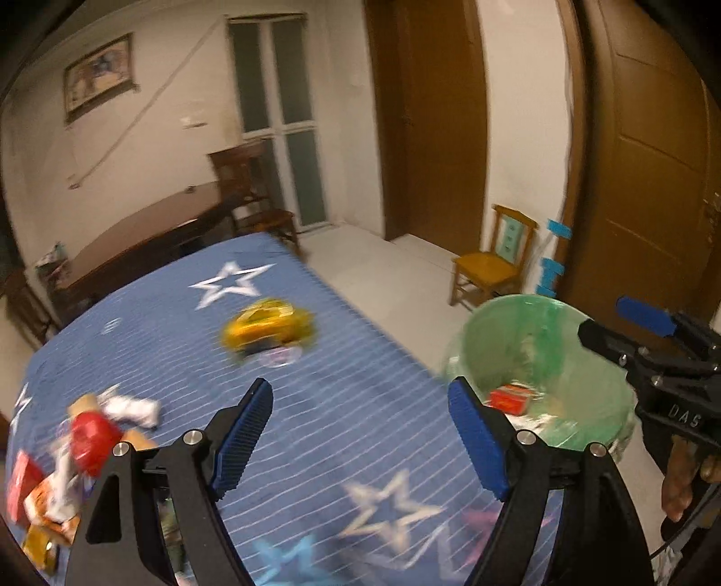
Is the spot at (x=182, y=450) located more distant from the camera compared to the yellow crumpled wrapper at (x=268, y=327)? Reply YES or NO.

NO.

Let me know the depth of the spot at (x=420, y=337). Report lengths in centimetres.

Approx. 129.1 centimetres.

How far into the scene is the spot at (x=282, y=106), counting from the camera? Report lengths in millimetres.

Approx. 1759 millimetres.

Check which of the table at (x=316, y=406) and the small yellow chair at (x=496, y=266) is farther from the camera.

The small yellow chair.

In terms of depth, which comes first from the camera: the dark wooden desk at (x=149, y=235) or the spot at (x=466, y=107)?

The dark wooden desk at (x=149, y=235).

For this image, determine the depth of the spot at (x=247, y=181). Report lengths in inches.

Approx. 68.7 inches.

